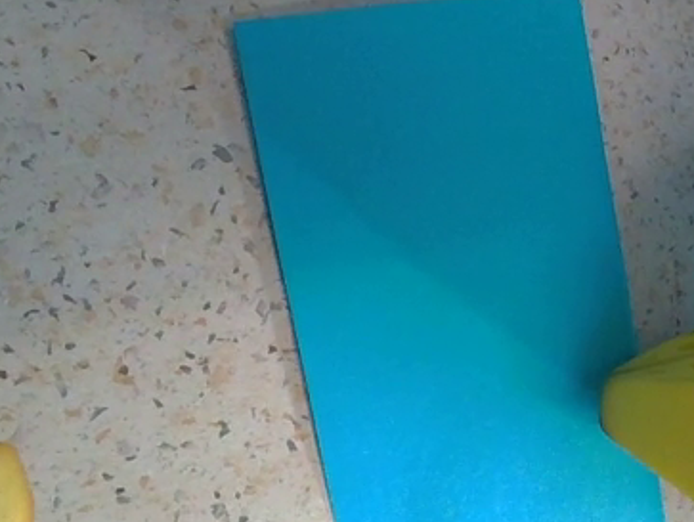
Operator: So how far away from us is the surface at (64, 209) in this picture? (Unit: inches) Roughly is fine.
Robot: ~6 in
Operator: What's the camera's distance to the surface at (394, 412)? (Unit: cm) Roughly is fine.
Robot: ~19 cm
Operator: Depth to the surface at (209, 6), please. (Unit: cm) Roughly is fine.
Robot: ~17 cm
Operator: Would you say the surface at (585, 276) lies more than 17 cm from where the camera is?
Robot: Yes
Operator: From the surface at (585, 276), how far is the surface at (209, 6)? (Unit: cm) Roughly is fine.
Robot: ~13 cm
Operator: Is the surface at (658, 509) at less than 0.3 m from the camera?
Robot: Yes
